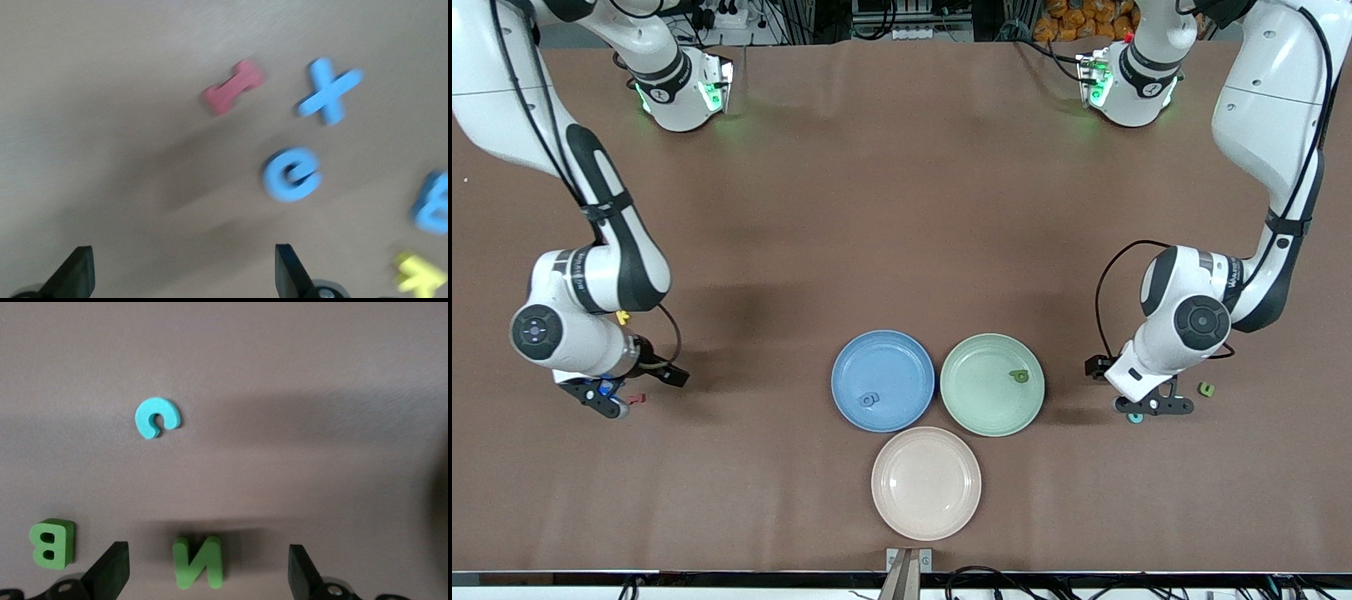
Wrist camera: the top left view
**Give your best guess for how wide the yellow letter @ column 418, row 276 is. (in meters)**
0.034 meters

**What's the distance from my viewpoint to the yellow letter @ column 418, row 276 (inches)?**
8.0 inches

